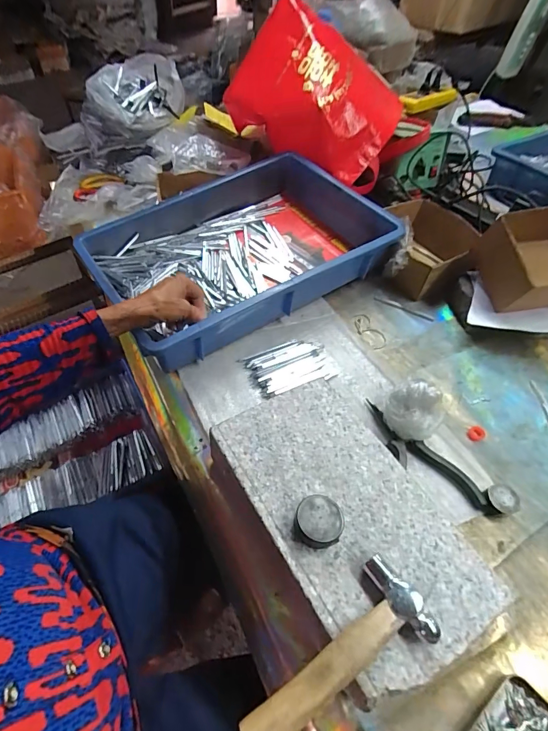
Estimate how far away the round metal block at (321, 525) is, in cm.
32.0
